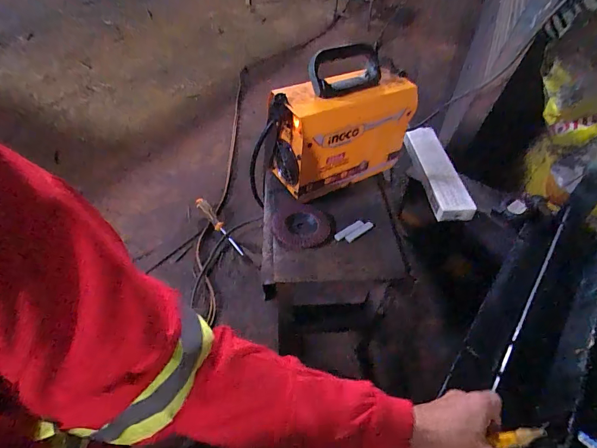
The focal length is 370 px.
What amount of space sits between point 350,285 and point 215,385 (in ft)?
1.340

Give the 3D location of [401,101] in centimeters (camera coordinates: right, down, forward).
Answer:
(18.2, -21.3, 63.1)

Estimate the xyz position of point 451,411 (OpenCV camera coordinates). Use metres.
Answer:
(0.143, 0.174, 0.334)

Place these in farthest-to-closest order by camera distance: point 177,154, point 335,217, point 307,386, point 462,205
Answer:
point 177,154, point 462,205, point 335,217, point 307,386

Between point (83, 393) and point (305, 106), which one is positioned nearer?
point (83, 393)

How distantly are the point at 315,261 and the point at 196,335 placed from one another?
309 mm

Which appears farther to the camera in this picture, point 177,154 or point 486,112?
point 177,154

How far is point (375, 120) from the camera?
0.620m

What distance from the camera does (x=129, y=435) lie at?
279 mm

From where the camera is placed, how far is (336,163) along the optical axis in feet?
2.143

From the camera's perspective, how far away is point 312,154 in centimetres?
60.9

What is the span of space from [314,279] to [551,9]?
68.1 centimetres

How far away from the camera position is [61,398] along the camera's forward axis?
22.0 cm

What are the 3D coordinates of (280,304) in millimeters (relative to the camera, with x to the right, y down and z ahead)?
(-34, 157, 722)

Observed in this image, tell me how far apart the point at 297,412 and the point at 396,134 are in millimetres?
546

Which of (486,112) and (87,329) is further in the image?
(486,112)

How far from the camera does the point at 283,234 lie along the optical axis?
628 mm

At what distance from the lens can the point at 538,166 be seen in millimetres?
964

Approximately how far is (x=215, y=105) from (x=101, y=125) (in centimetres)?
45.7

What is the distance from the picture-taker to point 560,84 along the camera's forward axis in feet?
2.428

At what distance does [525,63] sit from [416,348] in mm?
671

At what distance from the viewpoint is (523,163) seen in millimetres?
985

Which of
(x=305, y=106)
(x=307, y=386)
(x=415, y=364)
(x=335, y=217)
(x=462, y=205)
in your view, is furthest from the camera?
(x=415, y=364)
